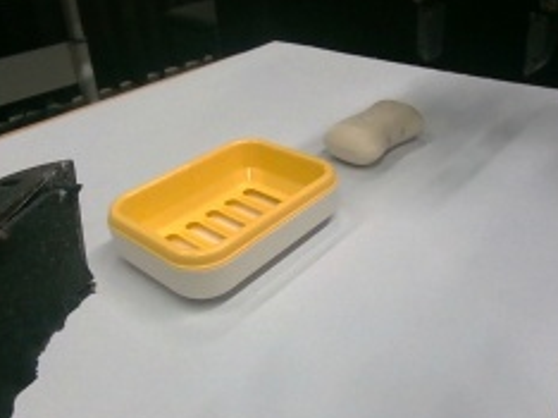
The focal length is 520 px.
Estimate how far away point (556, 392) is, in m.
0.222
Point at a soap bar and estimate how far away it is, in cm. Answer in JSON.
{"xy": [368, 134], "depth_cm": 40.1}
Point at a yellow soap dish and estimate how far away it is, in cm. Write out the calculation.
Location: (201, 225)
Endpoints: (133, 264), (329, 165)
Apparent size = sqrt((329 - 133)^2 + (264 - 165)^2) = 220 px
Actual size ≈ 13.5 cm
Distance from the camera = focal length * actual size / apparent size = 520 * 13.5 / 220 = 31.9 cm
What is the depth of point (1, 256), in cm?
6.9
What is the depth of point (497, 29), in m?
0.709
